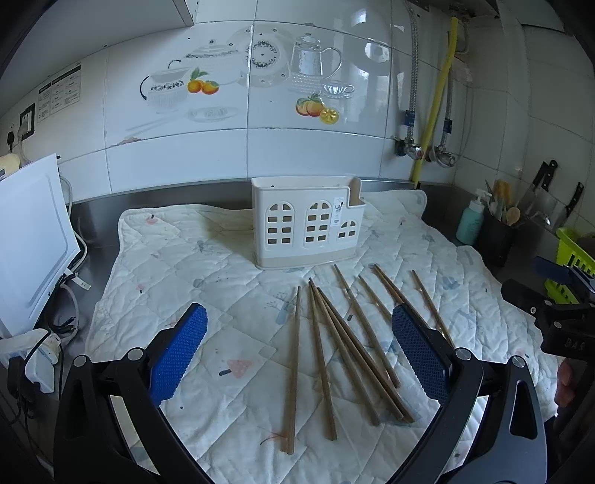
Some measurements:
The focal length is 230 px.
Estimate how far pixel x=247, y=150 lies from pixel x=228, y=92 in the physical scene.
132 millimeters
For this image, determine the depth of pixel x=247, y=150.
444 millimeters
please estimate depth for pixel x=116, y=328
228 millimeters
